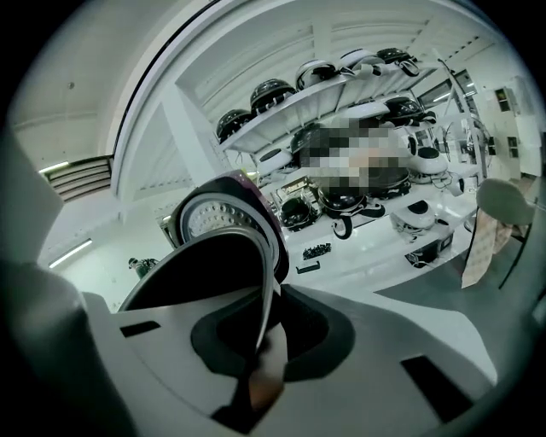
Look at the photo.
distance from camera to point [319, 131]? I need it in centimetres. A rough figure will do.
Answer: Maybe 66 cm.
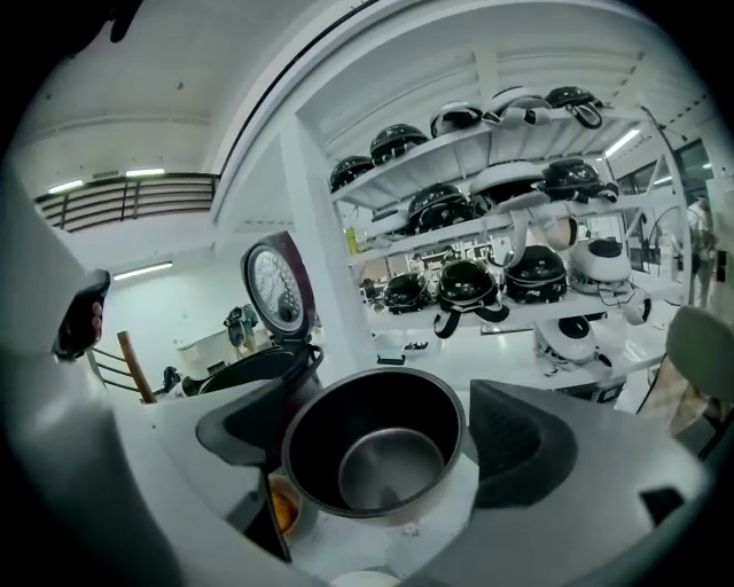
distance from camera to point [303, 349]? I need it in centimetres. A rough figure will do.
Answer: Maybe 40 cm.
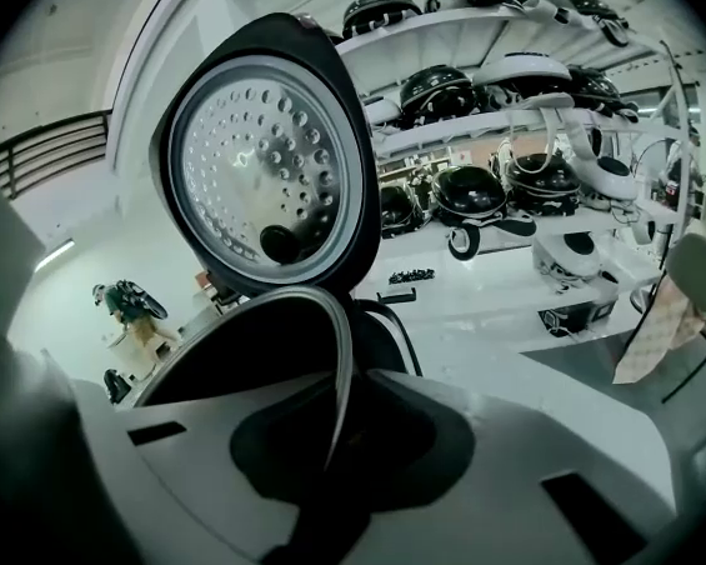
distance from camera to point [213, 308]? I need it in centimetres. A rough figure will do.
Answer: Maybe 350 cm.
